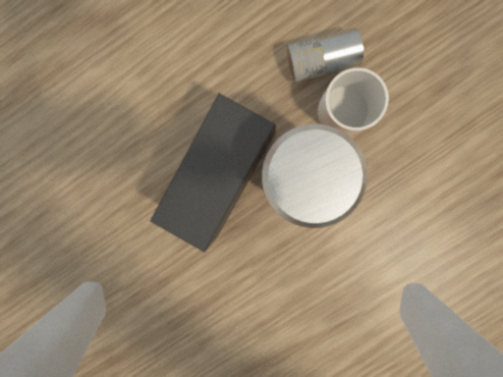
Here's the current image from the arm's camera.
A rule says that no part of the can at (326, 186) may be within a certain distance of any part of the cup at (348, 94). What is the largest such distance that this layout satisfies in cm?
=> ~1.4 centimeters
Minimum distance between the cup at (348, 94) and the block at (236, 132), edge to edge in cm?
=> ~4.3 centimeters
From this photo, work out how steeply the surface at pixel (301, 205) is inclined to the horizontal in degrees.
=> ~0 deg
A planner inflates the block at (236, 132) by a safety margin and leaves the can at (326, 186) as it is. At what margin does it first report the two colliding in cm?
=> ~0.7 centimeters
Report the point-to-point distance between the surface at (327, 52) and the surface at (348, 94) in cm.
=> ~4.8 centimeters
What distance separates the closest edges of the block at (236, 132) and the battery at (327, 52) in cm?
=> ~4.7 centimeters
